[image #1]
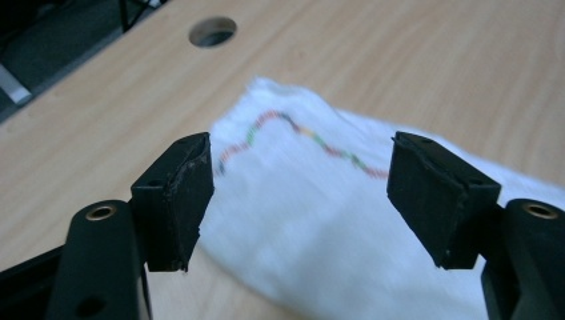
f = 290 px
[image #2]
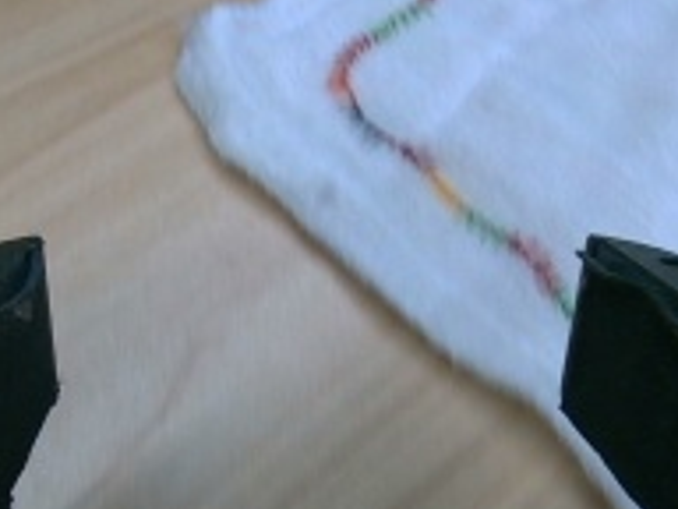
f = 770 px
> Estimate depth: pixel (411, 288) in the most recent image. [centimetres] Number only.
14.3
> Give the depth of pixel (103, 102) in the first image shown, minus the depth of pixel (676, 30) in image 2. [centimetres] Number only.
6.3
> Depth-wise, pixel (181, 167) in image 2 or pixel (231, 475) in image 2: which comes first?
pixel (231, 475) in image 2
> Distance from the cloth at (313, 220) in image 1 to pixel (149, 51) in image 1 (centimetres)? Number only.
23.4
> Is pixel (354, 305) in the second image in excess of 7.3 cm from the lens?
Yep
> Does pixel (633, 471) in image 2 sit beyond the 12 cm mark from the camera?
Nope
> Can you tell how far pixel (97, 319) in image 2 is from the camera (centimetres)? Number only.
13.0
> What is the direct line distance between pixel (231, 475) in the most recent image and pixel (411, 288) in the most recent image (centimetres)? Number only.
4.8
